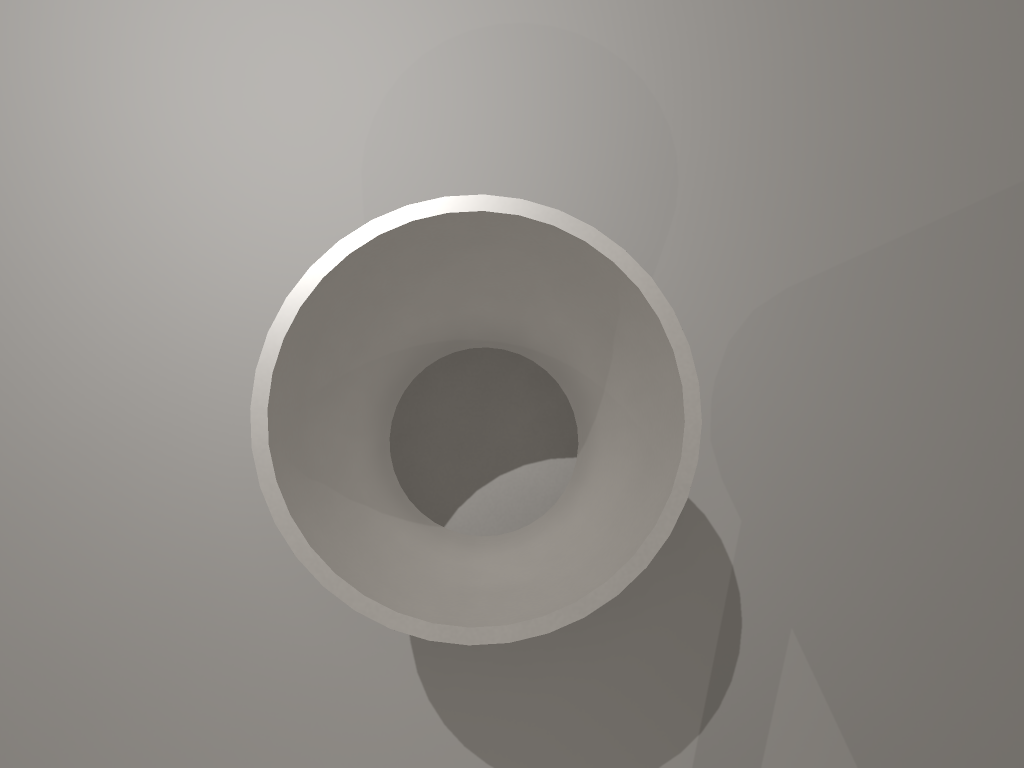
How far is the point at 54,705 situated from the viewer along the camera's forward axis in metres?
0.29

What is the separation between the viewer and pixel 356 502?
0.789ft

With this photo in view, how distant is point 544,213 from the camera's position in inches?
7.87

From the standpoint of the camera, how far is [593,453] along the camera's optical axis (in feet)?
0.89

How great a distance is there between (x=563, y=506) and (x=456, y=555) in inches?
1.33

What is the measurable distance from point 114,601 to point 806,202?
8.34 inches

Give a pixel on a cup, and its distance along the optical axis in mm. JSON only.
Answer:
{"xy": [475, 419], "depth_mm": 293}

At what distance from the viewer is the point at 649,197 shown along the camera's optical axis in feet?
1.00

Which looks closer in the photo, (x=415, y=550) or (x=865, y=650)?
(x=415, y=550)

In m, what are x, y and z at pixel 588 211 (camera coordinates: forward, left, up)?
(0.303, -0.021, 0.047)

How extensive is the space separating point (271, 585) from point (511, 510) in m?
0.07

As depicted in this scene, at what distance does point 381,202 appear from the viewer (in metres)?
0.30

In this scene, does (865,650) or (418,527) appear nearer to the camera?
(418,527)

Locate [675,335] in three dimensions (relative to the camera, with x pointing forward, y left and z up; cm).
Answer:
(19.8, -2.9, 0.9)

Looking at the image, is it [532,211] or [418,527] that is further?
[418,527]

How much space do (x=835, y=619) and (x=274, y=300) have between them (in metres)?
0.17

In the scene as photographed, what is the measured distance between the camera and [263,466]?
195 millimetres

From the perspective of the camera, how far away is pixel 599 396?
261 mm
